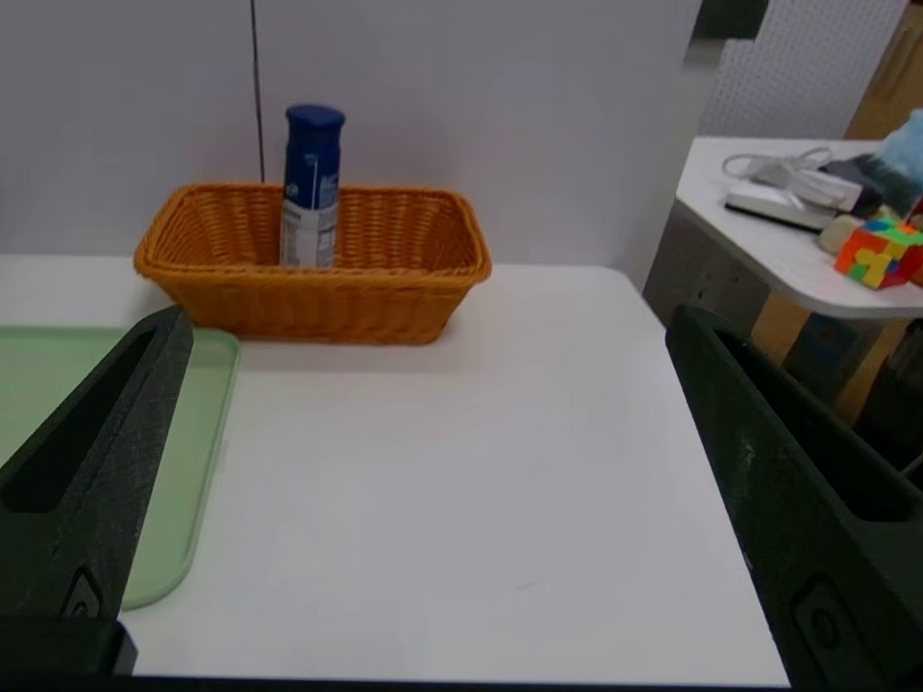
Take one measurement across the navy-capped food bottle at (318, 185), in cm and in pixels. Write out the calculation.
True span ≈ 4.4 cm
Opposite edges: (285, 184), (338, 187)
Span in pixels = √((338 - 285)² + (187 - 184)²) = 53 px
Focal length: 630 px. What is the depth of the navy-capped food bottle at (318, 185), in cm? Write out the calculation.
Depth = focal length × true span / span in pixels = 630 × 4.4 / 53 = 52.3 cm
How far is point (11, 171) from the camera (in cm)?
63.5
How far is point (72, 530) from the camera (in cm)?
7.0
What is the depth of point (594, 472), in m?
0.447
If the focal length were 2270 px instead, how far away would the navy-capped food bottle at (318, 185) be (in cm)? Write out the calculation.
Depth = focal length × true span / span in pixels = 2270 × 4.4 / 53 = 188.5 cm
